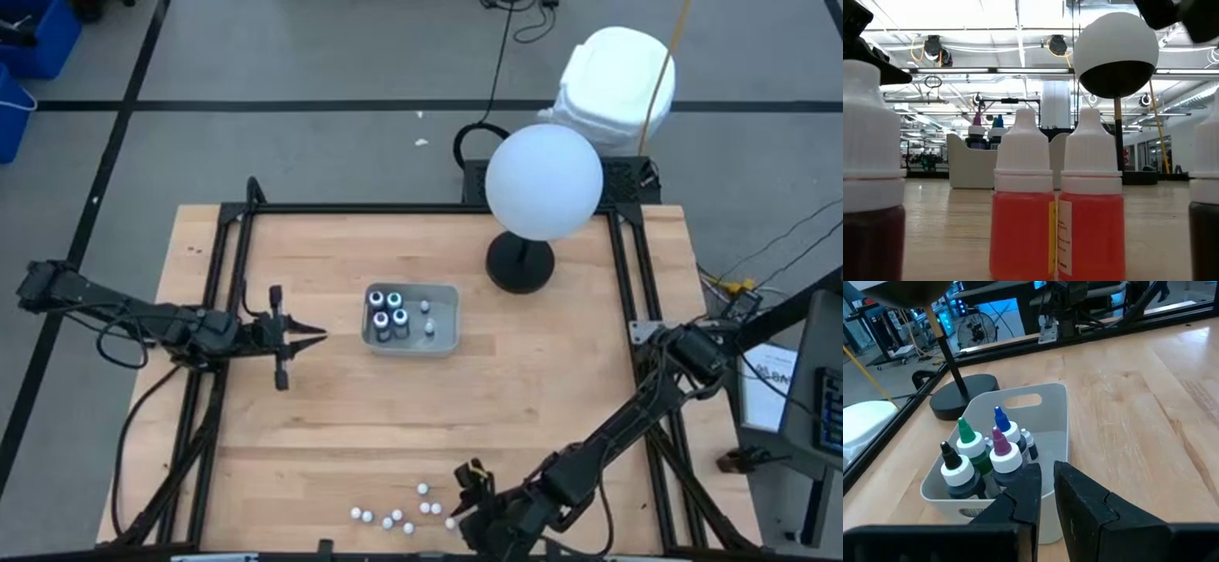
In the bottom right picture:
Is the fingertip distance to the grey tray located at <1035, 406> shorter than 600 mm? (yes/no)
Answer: yes
